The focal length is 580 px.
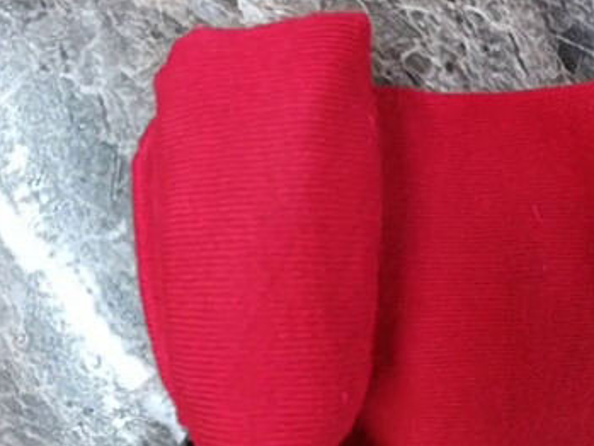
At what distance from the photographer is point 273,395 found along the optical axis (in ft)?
0.212

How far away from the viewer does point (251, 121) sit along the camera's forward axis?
70 mm

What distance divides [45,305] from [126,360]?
0.69 inches

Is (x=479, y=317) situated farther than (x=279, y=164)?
Yes

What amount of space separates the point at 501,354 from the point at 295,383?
4.0 cm

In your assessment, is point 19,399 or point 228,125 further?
point 19,399

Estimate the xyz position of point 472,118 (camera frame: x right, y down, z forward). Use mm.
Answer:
(29, -18, 94)

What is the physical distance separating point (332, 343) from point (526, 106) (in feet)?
0.183

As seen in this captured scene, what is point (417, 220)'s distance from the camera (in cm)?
9.0

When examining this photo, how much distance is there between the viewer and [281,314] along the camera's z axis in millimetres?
66

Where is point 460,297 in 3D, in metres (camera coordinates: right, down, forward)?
(0.026, 0.011, 0.089)

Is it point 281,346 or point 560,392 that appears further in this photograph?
point 560,392

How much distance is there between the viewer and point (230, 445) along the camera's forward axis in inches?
2.51

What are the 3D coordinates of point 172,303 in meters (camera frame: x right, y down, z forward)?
(-0.015, 0.010, 0.070)

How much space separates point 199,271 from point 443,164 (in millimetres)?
45

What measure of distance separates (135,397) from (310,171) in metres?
0.052

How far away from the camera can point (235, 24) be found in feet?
0.323

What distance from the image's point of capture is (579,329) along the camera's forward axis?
0.294 feet

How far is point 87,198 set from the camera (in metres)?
0.096

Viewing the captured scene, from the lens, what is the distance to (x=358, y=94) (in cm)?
7.3

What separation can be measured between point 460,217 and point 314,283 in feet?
0.113
